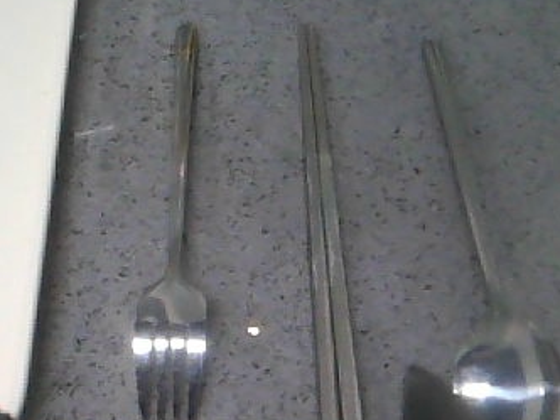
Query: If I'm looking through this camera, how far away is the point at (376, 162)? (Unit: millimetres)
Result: ~331 mm
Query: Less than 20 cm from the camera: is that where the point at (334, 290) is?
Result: No
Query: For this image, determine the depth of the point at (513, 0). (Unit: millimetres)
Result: ~390 mm
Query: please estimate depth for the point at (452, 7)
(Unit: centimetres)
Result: ~38.5 cm
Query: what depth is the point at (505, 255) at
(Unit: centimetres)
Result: ~31.1 cm
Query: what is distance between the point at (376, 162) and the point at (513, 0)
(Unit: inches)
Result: ~4.6 in
